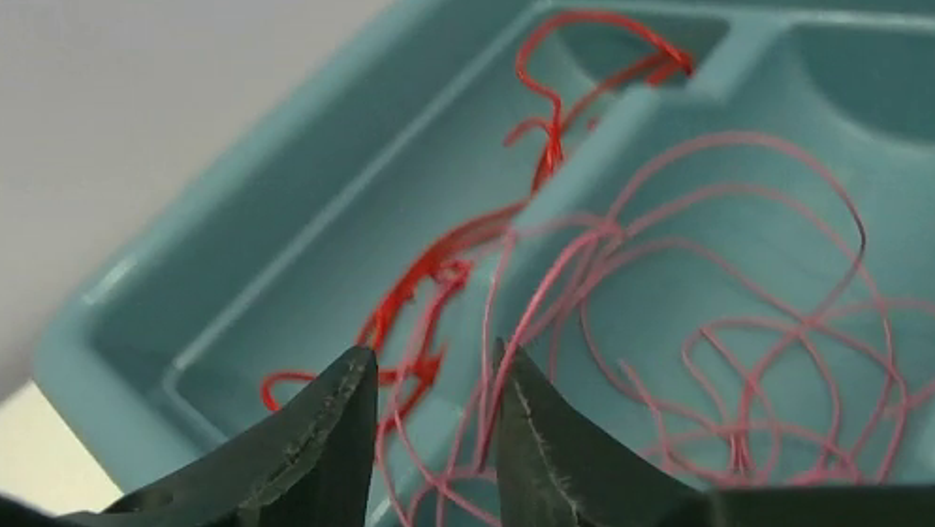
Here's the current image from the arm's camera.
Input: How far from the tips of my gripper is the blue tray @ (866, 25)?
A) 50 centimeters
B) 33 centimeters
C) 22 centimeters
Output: C)
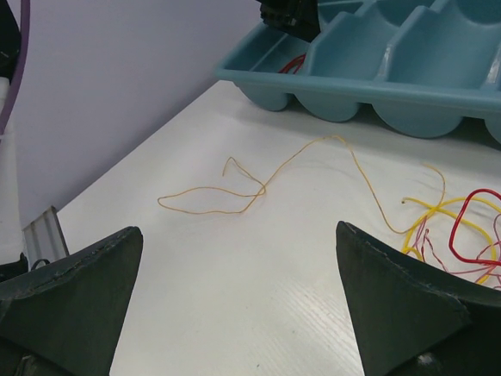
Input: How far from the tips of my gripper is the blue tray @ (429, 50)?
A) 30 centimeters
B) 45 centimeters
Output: B)
